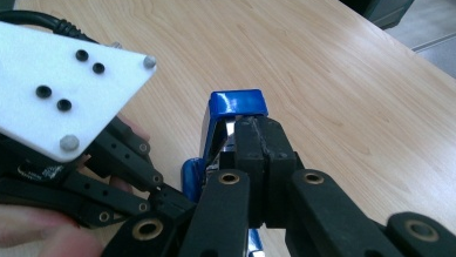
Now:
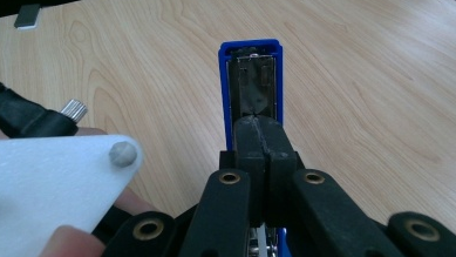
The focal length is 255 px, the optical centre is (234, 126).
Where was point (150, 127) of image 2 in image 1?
hidden
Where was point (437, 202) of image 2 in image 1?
[337, 150]
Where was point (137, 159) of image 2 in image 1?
[154, 67]
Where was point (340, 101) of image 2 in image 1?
[277, 84]
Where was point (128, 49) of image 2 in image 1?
[105, 38]
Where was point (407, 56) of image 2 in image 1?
[328, 56]
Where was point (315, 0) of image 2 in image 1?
[263, 9]
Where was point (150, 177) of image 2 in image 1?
hidden
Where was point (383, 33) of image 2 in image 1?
[313, 38]
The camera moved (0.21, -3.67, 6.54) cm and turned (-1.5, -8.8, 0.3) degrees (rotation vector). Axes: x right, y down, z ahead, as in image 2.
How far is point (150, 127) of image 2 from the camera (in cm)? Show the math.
Same point in image 1: hidden, so can't triangulate
Depth by eye ≈ 21.7 cm
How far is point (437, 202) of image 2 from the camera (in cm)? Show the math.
Same point in image 1: (337, 150)
Lens distortion: small
Without the rotation = (337, 150) rotated by (1.5, 8.8, -0.3) degrees = (386, 144)
Parallax in y = 144 − 202 = -58 px
Pixels from centre = 144 − 126 = 18 px
Depth = (focal length × move down − pixels from centre × move ahead) ÷ parallax = (255 × (-3.67) − 18 × 6.54) ÷ (-58) = (-935.85 − 117.72) ÷ (-58) = -1053.57 ÷ (-58) = 18.2 cm
